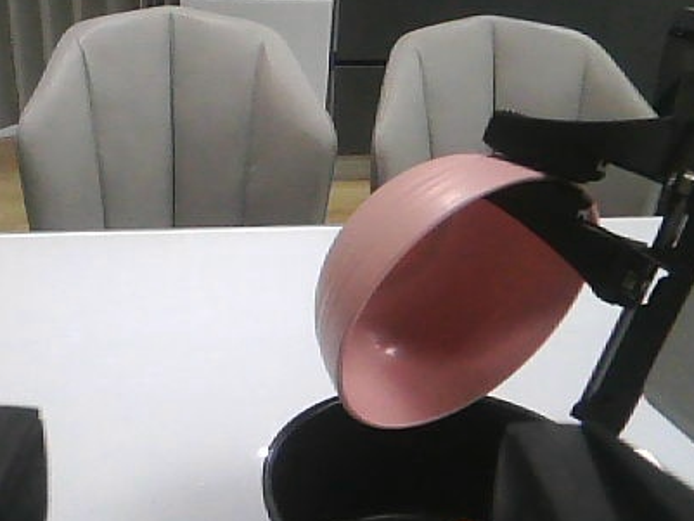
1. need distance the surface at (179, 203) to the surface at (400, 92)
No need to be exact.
approx. 39 centimetres
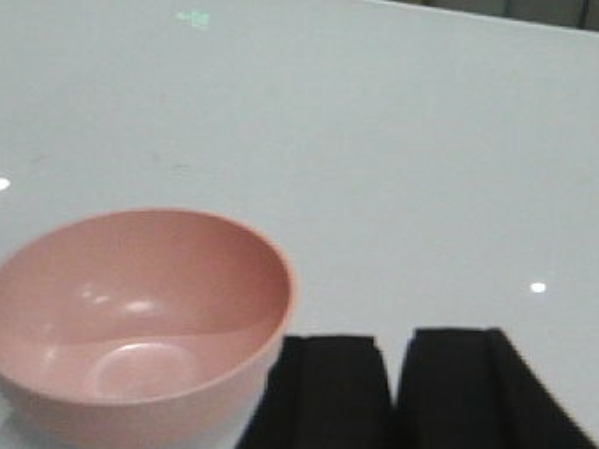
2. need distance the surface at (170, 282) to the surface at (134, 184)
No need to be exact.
approx. 15 centimetres
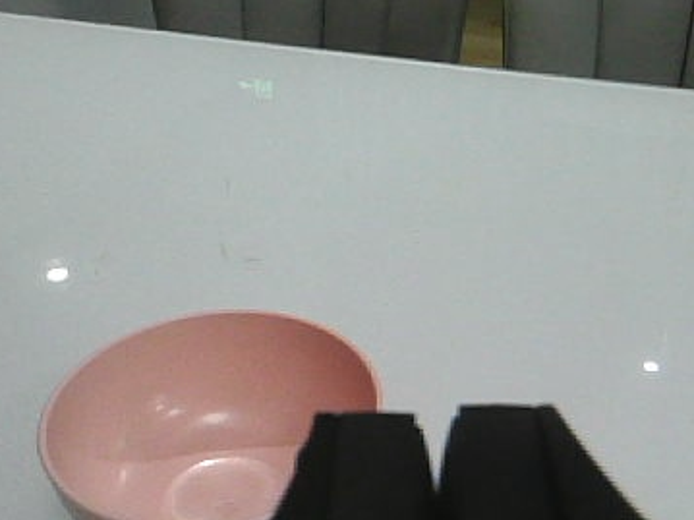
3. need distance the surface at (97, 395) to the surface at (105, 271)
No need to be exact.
approx. 18 centimetres
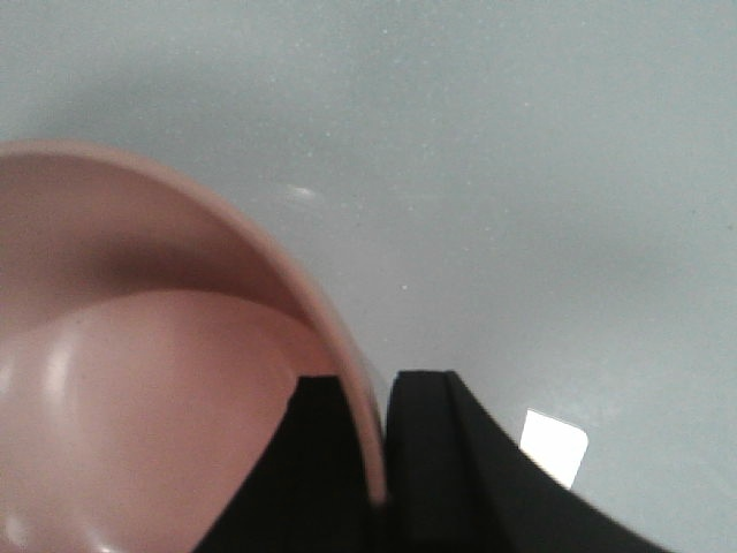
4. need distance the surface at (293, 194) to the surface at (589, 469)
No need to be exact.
approx. 11 centimetres
